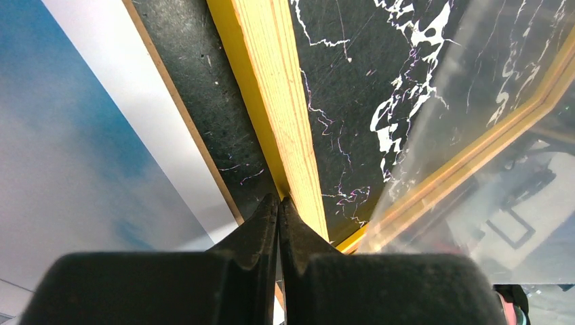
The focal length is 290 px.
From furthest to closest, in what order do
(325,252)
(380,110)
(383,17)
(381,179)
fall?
(381,179) > (380,110) > (383,17) > (325,252)

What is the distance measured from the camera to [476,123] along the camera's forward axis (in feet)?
0.886

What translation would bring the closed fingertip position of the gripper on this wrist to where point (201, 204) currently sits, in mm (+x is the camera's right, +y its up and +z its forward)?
(-32, 1, -23)

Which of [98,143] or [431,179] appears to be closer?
[98,143]

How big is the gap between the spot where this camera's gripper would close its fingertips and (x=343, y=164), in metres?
0.055

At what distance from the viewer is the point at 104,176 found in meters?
0.093

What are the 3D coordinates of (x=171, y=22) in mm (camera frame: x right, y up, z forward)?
(-31, 40, 81)

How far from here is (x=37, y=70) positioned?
0.223 feet

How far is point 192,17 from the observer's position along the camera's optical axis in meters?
0.083

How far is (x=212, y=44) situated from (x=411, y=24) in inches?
3.95

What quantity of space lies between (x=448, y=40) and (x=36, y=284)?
8.79 inches

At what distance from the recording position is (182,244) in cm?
13.5

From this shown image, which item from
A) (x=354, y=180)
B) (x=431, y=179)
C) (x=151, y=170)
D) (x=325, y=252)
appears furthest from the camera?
(x=431, y=179)

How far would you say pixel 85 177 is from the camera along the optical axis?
90mm

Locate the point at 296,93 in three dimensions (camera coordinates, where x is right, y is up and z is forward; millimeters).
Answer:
(5, 26, 104)

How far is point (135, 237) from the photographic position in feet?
0.383

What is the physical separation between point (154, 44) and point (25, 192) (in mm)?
56

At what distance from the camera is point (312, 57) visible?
11.8 cm

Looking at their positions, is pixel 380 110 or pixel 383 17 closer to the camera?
pixel 383 17

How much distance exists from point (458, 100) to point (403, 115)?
0.067 m

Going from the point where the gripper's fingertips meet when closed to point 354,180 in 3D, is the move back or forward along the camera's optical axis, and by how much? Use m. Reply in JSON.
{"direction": "forward", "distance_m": 0.055}

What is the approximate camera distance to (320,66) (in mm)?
123

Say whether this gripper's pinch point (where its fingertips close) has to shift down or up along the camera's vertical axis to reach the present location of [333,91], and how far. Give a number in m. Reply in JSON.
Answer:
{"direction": "up", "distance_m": 0.052}

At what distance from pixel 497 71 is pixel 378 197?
0.135 m

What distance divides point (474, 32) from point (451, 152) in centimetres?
12.6

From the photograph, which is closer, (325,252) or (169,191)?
(325,252)

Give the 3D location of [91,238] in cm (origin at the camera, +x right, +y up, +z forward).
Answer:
(-6.9, -2.7, 10.5)
